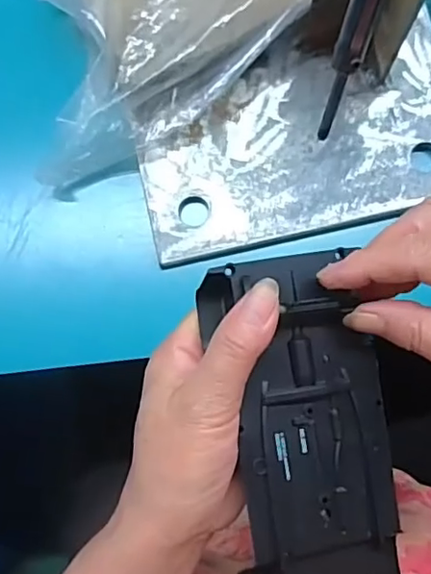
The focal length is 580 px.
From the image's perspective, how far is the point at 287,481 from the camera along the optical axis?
251 mm

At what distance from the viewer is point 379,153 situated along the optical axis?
352 millimetres

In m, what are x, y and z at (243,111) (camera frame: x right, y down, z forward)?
(0.017, -0.109, 0.360)

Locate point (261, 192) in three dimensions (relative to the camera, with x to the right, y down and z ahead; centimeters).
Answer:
(2.7, -5.7, 35.0)

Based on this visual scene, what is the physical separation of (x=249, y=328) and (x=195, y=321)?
0.142 feet

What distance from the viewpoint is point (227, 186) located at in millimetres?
351

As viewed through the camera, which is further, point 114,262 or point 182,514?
point 114,262

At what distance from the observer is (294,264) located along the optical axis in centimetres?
25.8

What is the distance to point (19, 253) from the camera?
357mm

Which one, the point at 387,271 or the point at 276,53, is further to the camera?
the point at 276,53

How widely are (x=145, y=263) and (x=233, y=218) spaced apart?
0.060 meters

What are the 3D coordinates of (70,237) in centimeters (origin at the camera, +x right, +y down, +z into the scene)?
(-9.1, -3.1, 35.7)

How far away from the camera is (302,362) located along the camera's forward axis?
0.256 metres

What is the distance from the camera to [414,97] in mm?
357

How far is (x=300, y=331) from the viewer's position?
258 millimetres

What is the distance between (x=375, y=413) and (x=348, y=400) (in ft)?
0.048

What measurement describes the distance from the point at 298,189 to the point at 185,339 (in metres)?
0.137

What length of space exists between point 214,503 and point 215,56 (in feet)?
0.810

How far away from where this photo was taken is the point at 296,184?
350 mm

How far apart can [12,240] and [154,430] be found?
0.177 metres
